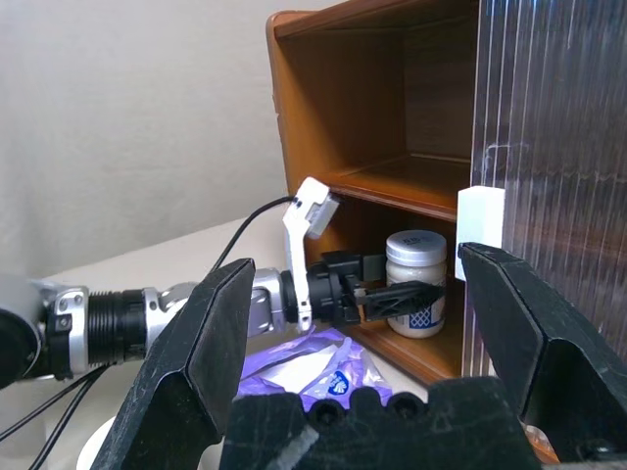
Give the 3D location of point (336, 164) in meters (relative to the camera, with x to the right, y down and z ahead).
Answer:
(0.030, -0.075, 0.411)

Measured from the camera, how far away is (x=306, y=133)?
37.9 cm

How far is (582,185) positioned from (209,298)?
0.644ft

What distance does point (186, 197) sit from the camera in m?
0.98

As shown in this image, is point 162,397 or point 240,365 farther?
point 240,365

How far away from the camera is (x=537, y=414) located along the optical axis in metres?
0.07

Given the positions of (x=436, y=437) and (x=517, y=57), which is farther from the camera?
(x=517, y=57)

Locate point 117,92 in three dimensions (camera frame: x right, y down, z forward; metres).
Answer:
(-0.419, -0.312, 0.828)

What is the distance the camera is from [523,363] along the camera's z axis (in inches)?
2.87

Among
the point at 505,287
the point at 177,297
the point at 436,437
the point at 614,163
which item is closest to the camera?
the point at 436,437

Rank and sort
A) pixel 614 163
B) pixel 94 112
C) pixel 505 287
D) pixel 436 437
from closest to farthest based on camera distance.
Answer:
pixel 436 437
pixel 505 287
pixel 614 163
pixel 94 112

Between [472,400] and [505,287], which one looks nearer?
[472,400]

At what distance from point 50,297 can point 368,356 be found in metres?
0.24

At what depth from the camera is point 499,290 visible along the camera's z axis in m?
0.08

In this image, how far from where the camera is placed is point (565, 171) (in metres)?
0.19

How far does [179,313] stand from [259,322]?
0.24m

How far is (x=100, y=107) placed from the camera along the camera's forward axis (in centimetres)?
82.1

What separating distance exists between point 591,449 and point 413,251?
0.28m

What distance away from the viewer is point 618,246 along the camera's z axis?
0.19 meters

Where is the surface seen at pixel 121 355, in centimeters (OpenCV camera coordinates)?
(-13.2, 8.5, 26.8)

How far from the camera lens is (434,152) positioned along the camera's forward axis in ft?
1.53

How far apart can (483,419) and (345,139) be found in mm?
380

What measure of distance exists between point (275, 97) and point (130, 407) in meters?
0.33
